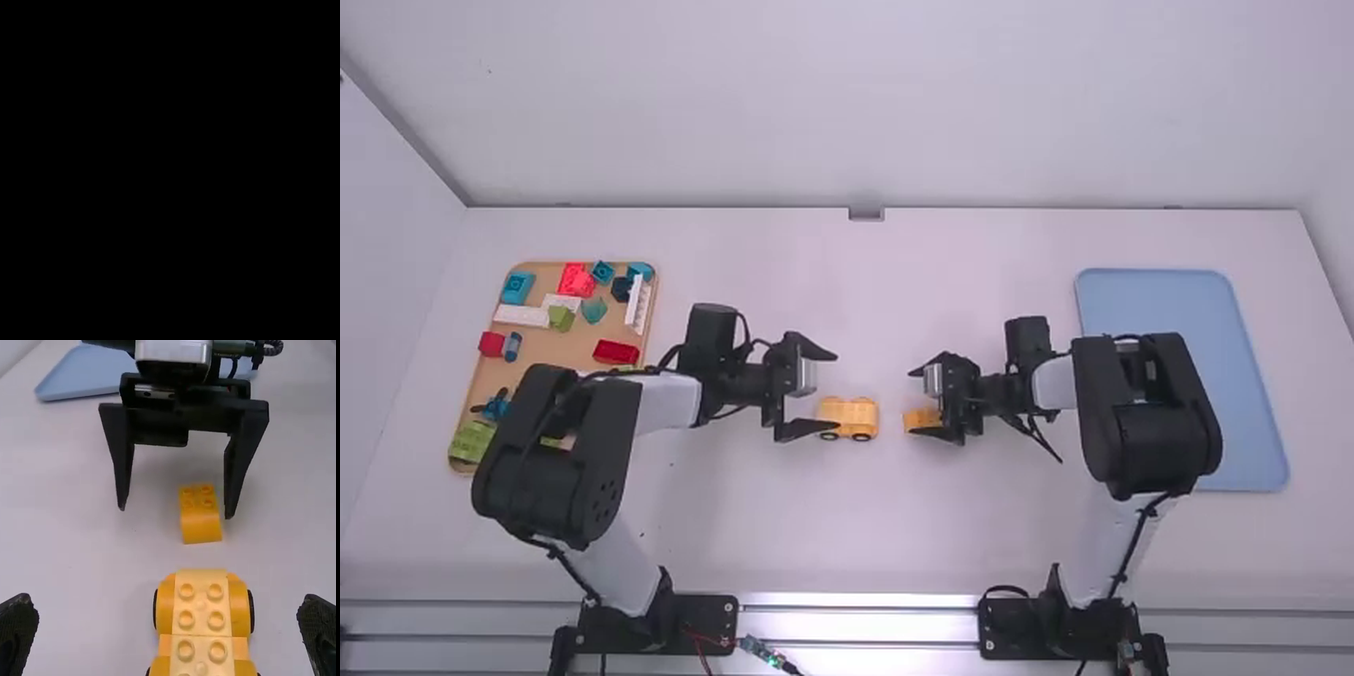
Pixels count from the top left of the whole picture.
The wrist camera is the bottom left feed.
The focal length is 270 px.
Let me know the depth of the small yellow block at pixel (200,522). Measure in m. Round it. It's roughly 0.22 meters from the lens.
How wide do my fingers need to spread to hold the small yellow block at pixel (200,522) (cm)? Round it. Close to 3 centimeters.
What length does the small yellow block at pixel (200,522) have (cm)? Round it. Somewhere around 5 centimeters.
